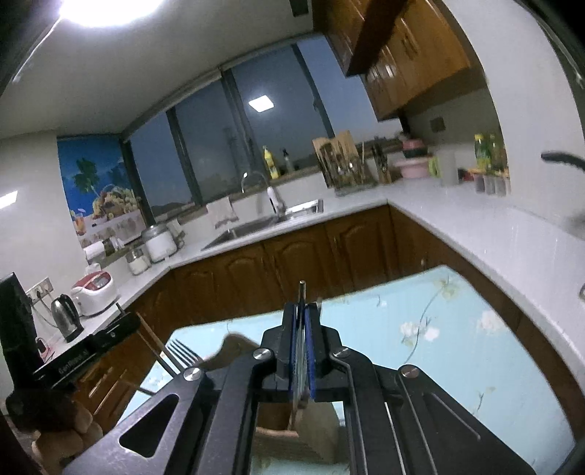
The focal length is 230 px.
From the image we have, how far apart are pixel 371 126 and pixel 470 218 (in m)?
1.29

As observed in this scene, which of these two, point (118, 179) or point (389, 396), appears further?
point (118, 179)

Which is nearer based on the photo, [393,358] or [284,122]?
[393,358]

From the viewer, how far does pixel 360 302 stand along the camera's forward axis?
0.42 meters

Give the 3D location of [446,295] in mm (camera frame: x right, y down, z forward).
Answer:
(272, 83, 333)

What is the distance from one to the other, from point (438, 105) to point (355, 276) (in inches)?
43.18

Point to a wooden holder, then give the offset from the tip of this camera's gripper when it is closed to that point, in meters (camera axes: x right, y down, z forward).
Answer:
(278, 435), offset (-0.016, 0.114, 0.005)

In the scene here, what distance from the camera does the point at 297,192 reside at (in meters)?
1.52

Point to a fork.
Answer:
(181,353)

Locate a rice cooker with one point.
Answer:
[93, 289]

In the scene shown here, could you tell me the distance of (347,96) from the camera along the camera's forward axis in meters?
1.38

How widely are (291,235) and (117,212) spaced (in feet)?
5.19

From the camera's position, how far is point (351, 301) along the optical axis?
0.43 m

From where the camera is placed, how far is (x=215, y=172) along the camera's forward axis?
1.69 metres

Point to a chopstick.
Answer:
(155, 338)

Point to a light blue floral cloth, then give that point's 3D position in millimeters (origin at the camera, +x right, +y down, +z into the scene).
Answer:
(421, 347), at (181, 142, 266)

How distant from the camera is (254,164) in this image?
164.2 centimetres

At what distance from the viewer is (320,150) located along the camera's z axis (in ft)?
4.16

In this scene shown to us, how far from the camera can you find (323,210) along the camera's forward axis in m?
1.14

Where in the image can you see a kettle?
[66,316]

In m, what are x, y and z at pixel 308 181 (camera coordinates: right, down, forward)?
(0.082, -0.476, 1.497)

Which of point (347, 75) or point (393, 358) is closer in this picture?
point (393, 358)

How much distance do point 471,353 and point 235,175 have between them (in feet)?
5.89
